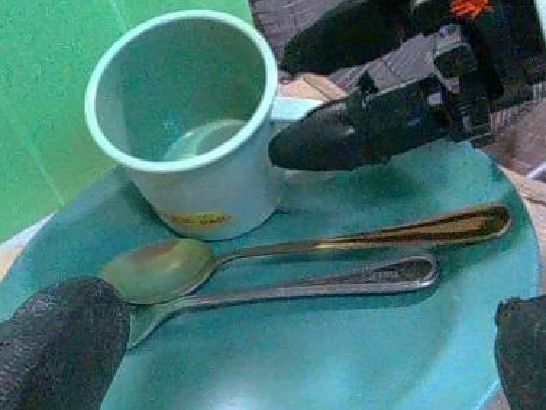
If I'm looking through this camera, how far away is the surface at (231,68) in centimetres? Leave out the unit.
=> 27.2
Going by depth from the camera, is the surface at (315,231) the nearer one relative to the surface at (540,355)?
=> No
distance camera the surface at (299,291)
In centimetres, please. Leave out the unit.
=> 25.1
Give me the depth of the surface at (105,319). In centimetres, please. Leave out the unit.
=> 8.9
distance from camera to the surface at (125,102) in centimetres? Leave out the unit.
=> 27.5
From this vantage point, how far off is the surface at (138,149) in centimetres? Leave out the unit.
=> 28.1
